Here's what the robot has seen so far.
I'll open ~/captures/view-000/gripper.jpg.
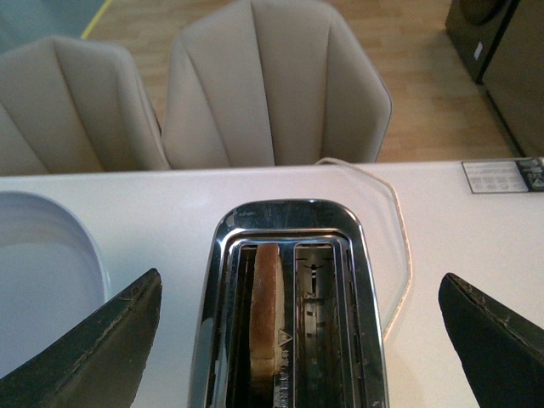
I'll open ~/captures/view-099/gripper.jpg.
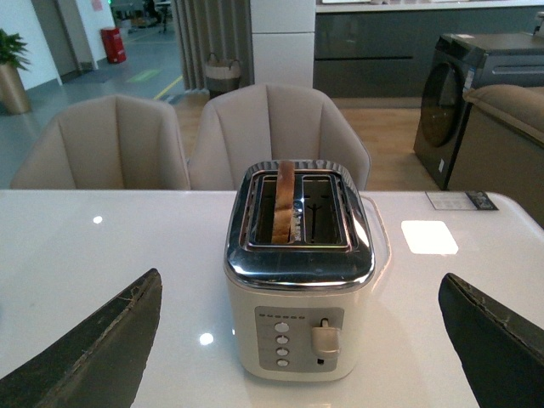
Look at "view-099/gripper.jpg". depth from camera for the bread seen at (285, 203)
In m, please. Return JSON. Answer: {"result_m": 0.365}
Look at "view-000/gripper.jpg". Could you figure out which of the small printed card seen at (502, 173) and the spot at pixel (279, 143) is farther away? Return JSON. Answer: {"result": "spot at pixel (279, 143)"}
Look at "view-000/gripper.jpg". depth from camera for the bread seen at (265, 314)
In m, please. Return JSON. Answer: {"result_m": 0.256}
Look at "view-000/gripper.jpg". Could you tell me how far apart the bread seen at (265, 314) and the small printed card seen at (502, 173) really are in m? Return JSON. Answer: {"result_m": 0.532}
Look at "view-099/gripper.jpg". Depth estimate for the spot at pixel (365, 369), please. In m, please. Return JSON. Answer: {"result_m": 0.422}
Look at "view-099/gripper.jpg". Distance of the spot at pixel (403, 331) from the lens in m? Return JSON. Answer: {"result_m": 0.470}
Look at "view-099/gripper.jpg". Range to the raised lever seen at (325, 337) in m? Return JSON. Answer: {"result_m": 0.328}
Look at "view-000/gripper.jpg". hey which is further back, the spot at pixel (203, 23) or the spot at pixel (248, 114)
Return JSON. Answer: {"result": "spot at pixel (248, 114)"}
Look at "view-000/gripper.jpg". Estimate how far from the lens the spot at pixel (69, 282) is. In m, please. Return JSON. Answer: {"result_m": 0.233}
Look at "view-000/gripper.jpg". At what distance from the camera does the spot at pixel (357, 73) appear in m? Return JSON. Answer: {"result_m": 0.692}
